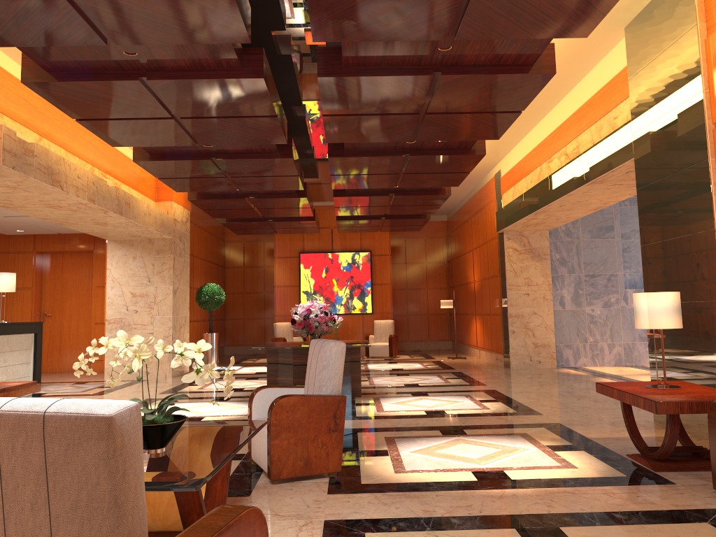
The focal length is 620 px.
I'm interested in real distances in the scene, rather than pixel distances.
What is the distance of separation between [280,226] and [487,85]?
31.3 feet

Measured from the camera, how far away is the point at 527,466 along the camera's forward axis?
4.61 metres

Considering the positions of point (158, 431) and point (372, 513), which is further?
point (372, 513)

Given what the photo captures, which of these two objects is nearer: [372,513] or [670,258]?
[372,513]

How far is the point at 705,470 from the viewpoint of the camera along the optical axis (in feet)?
14.3

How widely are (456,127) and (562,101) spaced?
8.70ft

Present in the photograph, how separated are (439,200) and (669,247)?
6.21 m

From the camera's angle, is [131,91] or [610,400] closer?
[131,91]

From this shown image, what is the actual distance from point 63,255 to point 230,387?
1231 centimetres

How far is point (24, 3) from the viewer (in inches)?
163

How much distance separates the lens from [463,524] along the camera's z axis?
134 inches

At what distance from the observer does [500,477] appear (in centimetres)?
434

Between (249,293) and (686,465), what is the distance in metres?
15.8

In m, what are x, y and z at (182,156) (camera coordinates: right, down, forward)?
(-2.39, -1.18, 8.42)

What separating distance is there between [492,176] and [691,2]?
7.96 metres

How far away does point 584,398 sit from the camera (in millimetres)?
8038

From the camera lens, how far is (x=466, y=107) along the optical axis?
6490mm

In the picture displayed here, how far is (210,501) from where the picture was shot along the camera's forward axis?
11.1 ft

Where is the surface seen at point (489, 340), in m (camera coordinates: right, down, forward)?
(2.92, 2.15, 13.74)

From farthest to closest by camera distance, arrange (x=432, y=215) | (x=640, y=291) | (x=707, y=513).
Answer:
1. (x=432, y=215)
2. (x=640, y=291)
3. (x=707, y=513)

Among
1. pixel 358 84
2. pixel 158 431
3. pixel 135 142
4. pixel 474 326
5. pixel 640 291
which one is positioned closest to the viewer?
pixel 158 431

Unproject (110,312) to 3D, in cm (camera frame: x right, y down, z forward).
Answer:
(-486, 136, 1218)

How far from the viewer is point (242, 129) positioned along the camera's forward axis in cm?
706
